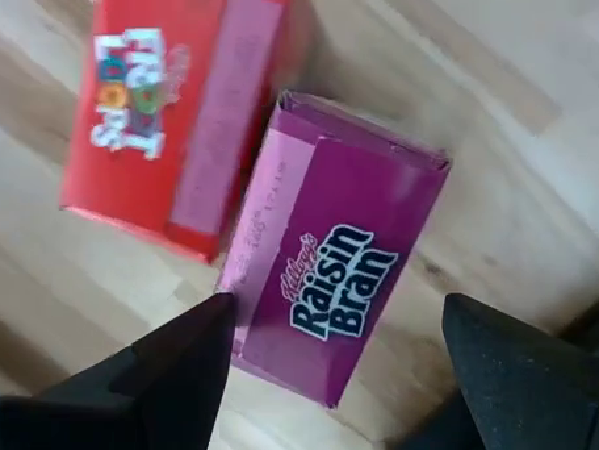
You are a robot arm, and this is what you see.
shift to point the fingers at the magenta Raisin Bran box near [330, 284] (centimeters)	left 0.5 / up 1.3
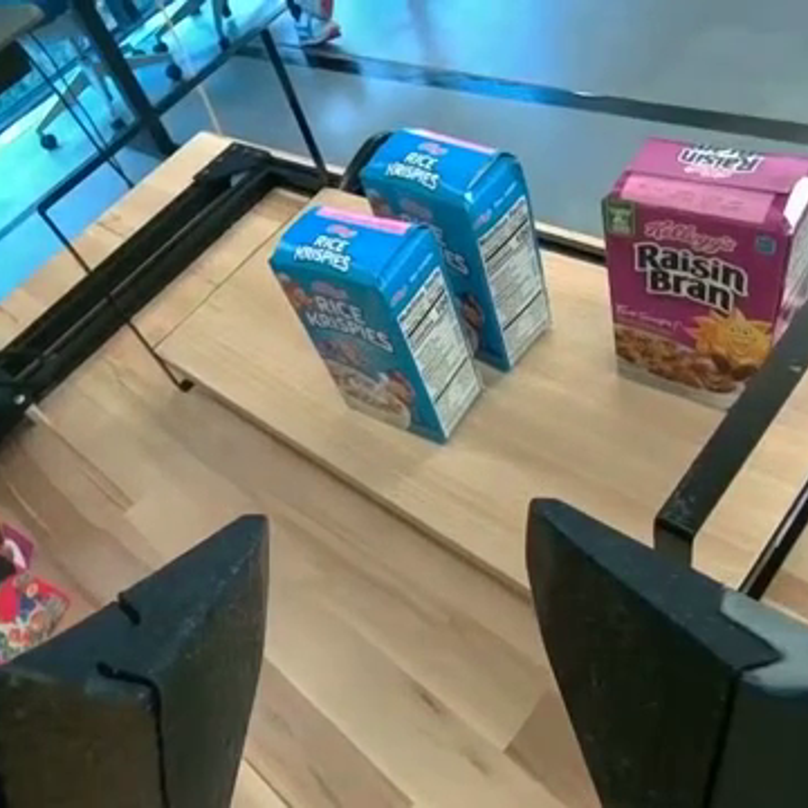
shift to point the fingers at the magenta Raisin Bran box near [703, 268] (centimeters)	right 14.3 / up 0.4
